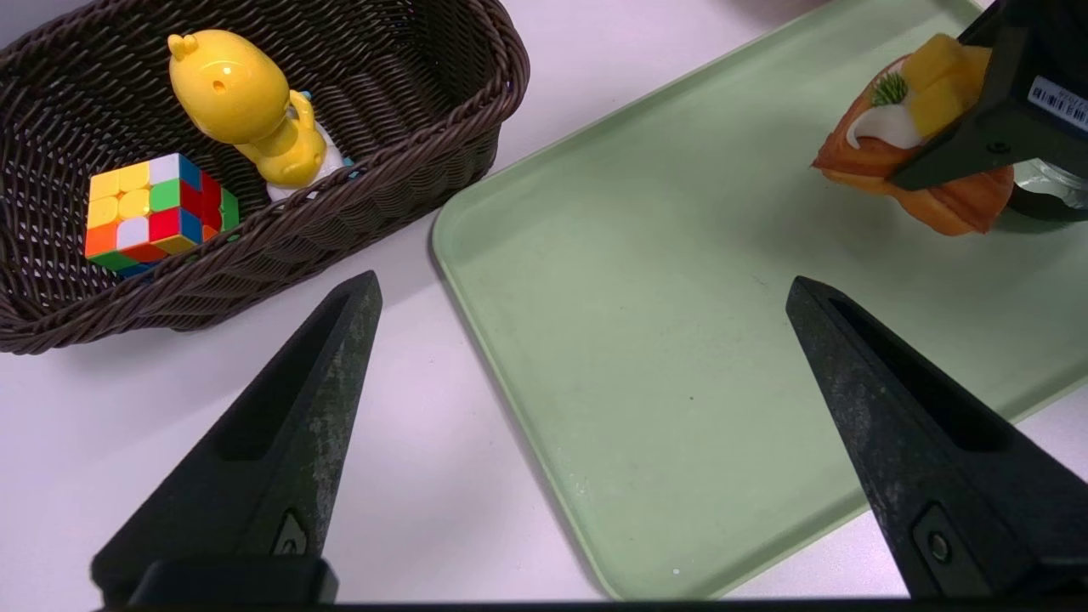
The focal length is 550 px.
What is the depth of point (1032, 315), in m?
0.289
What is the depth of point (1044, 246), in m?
0.301
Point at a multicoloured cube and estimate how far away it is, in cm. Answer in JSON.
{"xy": [160, 206], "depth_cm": 30.3}
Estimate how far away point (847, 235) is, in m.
0.320
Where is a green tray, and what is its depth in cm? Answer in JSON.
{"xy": [625, 252], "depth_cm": 33.6}
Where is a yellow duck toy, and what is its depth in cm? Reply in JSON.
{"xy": [235, 96], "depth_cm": 26.4}
